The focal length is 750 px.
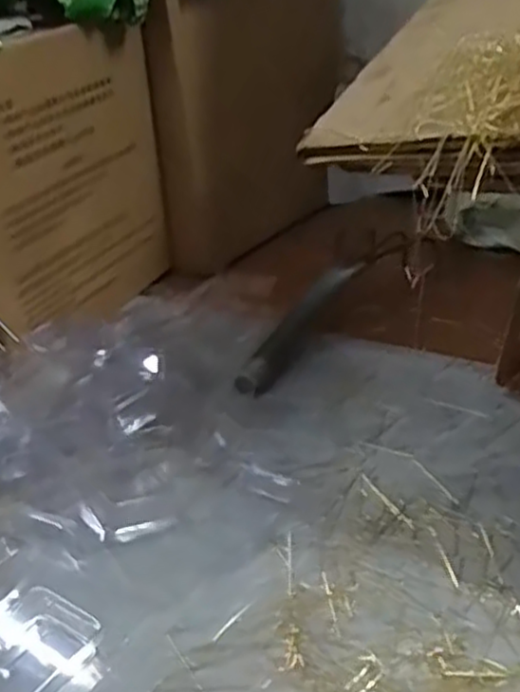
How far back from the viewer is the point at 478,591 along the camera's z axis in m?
0.440

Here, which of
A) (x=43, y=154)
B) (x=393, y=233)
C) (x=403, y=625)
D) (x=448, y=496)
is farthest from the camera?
(x=393, y=233)

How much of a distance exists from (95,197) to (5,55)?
169mm

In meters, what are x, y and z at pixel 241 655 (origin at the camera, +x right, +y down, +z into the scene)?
(-0.010, 0.175, 0.410)

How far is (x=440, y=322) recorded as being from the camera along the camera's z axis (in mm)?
746

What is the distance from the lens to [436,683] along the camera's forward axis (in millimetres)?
385

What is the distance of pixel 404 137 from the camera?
46.3 centimetres

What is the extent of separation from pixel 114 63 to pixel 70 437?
392 mm

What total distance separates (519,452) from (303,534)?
0.585 feet

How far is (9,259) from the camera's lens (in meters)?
0.661

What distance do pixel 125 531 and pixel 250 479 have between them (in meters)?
0.103

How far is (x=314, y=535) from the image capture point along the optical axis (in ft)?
1.606

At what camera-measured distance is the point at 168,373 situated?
620mm

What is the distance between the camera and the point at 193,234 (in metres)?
0.865

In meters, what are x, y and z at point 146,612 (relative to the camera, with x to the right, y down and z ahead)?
(-0.069, 0.162, 0.440)

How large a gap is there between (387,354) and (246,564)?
26.2 centimetres

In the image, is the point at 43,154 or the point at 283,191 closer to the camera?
the point at 43,154

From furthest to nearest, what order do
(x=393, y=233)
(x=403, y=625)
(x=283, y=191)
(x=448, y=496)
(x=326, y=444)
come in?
(x=283, y=191) → (x=393, y=233) → (x=326, y=444) → (x=448, y=496) → (x=403, y=625)

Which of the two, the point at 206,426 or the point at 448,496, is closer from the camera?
the point at 448,496

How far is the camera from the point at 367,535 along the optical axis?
49.0 centimetres

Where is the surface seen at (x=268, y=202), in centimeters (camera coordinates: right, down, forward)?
(0.9, -17.4, 94.4)

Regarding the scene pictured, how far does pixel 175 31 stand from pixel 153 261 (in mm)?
235

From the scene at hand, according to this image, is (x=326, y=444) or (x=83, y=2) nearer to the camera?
(x=326, y=444)
